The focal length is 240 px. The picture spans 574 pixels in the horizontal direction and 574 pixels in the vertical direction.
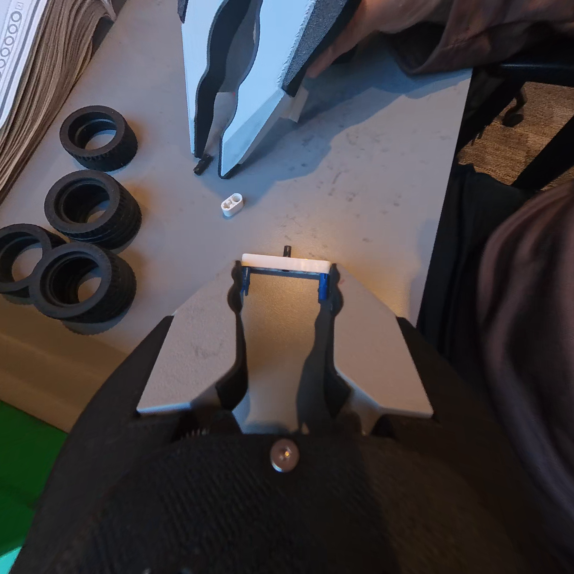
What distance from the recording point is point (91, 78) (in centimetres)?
18.6

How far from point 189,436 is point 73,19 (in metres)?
0.284

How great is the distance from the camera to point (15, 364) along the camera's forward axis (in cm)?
13.6

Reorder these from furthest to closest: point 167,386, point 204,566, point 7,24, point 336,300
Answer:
1. point 7,24
2. point 336,300
3. point 167,386
4. point 204,566

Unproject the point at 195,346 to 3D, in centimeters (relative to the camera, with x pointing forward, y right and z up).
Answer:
(8.0, -3.0, -2.0)

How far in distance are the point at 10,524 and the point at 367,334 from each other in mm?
123

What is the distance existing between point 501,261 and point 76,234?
0.327 m

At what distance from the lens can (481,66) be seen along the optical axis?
21.5 centimetres

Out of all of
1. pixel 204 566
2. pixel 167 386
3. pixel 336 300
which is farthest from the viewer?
pixel 336 300

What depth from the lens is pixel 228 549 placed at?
0.039 meters

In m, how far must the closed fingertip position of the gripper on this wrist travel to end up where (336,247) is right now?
0.036

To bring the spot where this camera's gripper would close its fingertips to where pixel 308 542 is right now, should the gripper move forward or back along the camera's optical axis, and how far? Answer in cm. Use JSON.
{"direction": "back", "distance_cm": 11.3}

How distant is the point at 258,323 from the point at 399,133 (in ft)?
0.577

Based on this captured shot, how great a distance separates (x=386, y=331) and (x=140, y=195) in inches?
6.89

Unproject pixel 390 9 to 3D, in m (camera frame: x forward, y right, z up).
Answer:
(0.140, 0.060, 0.161)

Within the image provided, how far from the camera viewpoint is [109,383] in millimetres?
68

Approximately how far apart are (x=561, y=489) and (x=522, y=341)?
0.101 m

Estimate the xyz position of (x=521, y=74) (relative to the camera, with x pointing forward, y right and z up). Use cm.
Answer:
(21.4, 20.8, 18.9)

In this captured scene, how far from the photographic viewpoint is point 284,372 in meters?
0.140

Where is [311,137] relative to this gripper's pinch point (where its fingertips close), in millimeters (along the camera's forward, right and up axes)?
(27, 19, 96)

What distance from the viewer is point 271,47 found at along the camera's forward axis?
0.119 m

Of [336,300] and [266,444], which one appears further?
[336,300]

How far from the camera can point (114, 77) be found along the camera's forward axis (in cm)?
18.7

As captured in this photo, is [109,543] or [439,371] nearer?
[109,543]

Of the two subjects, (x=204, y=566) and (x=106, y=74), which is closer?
(x=204, y=566)

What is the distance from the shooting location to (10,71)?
0.503 feet

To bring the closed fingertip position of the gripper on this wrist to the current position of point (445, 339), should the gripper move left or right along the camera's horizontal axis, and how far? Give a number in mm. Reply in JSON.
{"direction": "right", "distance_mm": 159}
